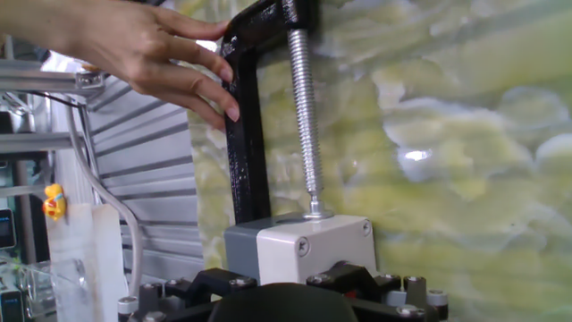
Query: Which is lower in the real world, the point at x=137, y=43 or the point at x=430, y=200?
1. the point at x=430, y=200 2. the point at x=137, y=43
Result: 1
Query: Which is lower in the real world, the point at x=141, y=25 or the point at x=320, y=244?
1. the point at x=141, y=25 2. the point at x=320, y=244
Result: 2
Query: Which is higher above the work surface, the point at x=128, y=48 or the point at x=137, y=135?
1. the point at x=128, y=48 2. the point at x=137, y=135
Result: 1
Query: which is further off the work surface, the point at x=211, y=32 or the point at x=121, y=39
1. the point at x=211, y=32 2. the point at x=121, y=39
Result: 2
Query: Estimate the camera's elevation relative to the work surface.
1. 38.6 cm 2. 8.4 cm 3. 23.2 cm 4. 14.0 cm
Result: 3
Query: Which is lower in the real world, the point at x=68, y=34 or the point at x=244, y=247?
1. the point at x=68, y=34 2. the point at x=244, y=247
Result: 2
